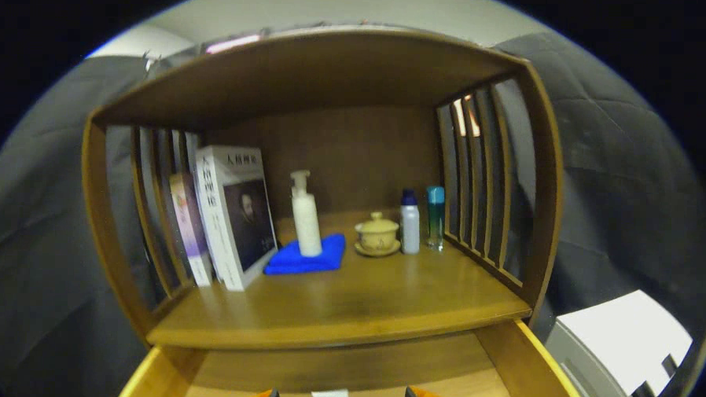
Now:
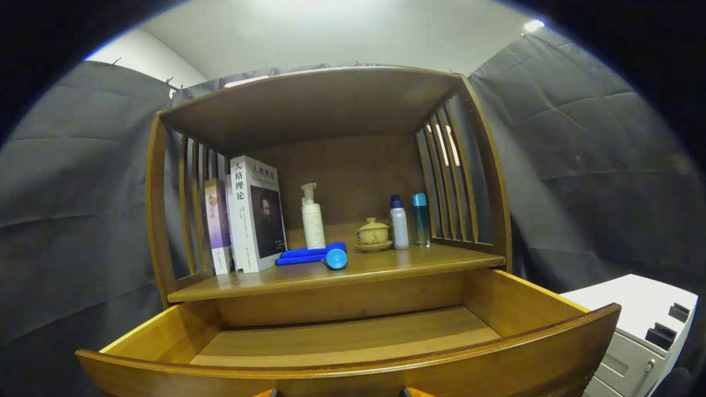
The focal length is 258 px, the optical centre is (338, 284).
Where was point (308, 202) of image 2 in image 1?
[300, 194]
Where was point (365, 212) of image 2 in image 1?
[370, 199]
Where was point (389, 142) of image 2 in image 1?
[403, 115]
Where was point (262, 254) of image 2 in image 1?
[246, 265]
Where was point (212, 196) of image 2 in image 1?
[180, 196]
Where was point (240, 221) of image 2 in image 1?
[216, 232]
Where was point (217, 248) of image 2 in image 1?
[194, 257]
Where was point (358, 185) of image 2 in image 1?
[361, 167]
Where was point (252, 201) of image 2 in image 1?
[228, 205]
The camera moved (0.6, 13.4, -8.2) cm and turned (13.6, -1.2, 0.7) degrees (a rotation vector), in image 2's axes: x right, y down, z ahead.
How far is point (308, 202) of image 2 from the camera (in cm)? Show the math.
In image 1: (300, 194)
Lens distortion: too large to triangulate
Estimated depth ≈ 54.9 cm
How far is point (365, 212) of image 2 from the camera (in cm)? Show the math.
In image 1: (370, 199)
Lens distortion: too large to triangulate
Estimated depth ≈ 64.8 cm
